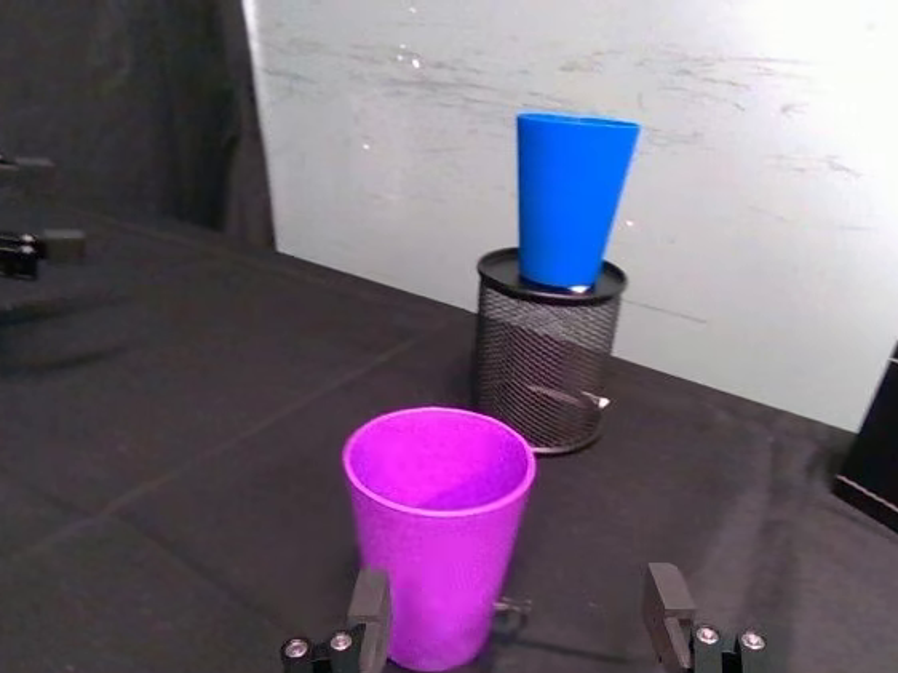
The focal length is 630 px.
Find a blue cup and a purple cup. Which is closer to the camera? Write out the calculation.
Blue cup: pixel (574, 159), depth ≈ 30.0 cm
Purple cup: pixel (438, 475), depth ≈ 24.7 cm
Compare the depths: 24.7 < 30.0
Closer to the camera: purple cup
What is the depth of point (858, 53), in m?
0.551
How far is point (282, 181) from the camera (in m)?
1.031
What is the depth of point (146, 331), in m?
0.468
